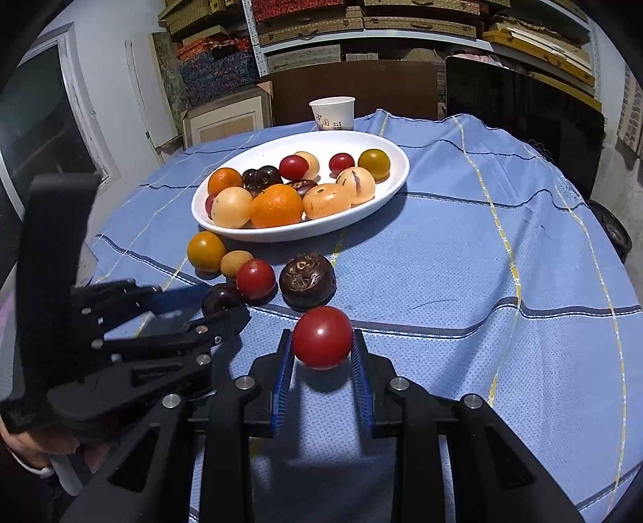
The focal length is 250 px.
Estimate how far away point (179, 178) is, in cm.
41.8
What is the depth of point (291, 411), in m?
0.13
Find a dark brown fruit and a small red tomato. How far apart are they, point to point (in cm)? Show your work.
Dark brown fruit: at (306, 280), depth ≈ 16.5 cm
Small red tomato: at (255, 276), depth ≈ 16.8 cm
Difference across the image ≈ 3.6 cm
Depth difference = 16.8 - 16.5 = 0.3 cm
Straight-line distance = √(difference across the image² + depth difference²) = √(3.6² + 0.3²) = 3.6 cm
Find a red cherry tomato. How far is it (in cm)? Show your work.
Location: (322, 334)
Opposite edges: (300, 360), (345, 315)
Size in pixels = √((345 - 300)² + (360 - 315)²) = 64 px
Physical size ≈ 2.9 cm
Distance = focal length × physical size / size in pixels = 250 × 2.9 / 64 = 11.3 cm
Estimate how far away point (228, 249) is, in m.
0.23
